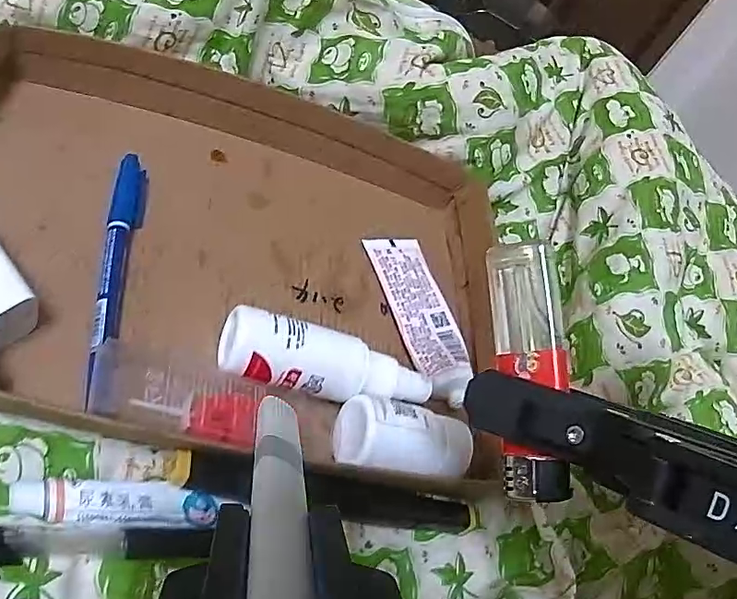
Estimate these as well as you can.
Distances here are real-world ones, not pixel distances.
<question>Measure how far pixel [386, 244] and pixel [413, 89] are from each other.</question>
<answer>Around 9.7 cm.</answer>
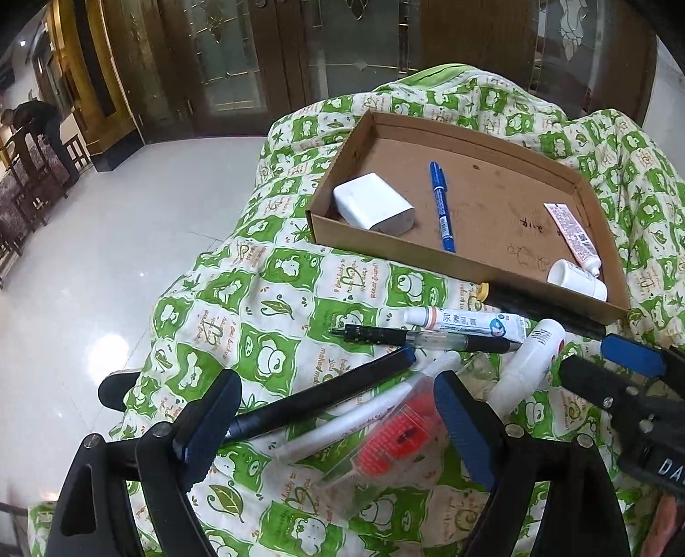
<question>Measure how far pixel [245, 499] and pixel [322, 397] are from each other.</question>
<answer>Around 7.8 cm.</answer>
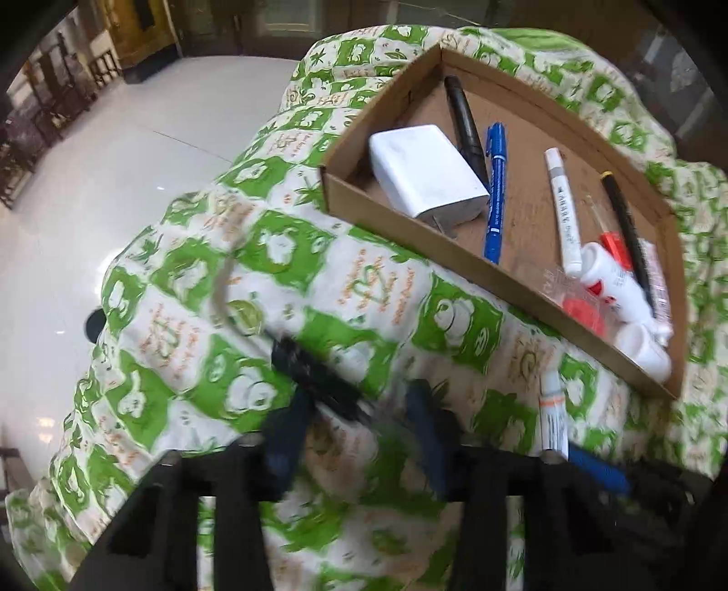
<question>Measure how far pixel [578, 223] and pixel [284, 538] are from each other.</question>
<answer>Around 26.9 cm.</answer>
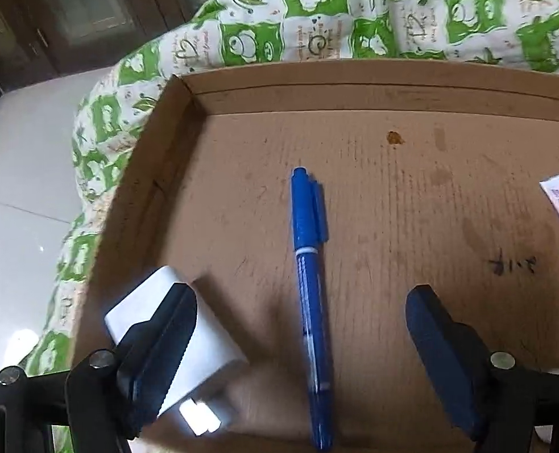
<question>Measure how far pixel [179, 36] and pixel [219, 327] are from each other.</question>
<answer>Around 21.1 cm.</answer>
